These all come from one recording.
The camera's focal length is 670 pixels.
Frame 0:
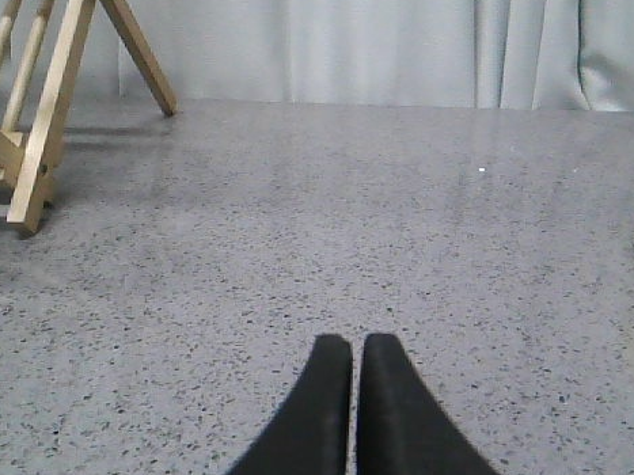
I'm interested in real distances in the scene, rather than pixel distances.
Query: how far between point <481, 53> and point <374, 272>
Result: 40.3 centimeters
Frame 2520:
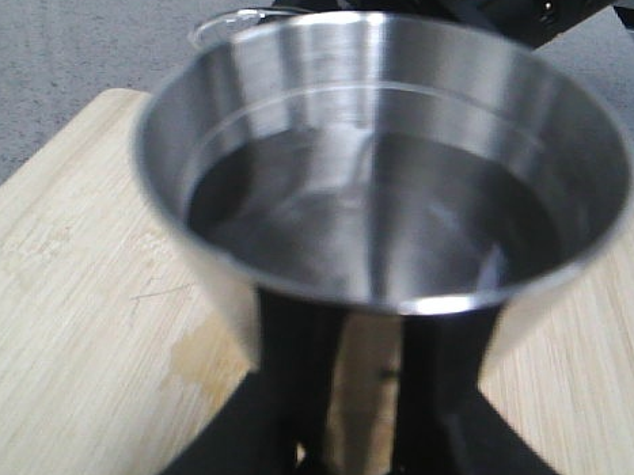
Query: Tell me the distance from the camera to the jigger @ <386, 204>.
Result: 8.6 centimeters
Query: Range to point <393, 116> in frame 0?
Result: 65.2 centimeters
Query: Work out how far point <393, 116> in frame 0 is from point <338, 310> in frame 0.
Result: 37.0 centimeters
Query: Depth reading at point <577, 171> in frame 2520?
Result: 7.3 centimeters
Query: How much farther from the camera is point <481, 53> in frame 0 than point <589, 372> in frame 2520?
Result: 47.4 centimeters
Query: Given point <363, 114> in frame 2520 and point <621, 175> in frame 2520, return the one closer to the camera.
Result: point <621, 175> in frame 2520
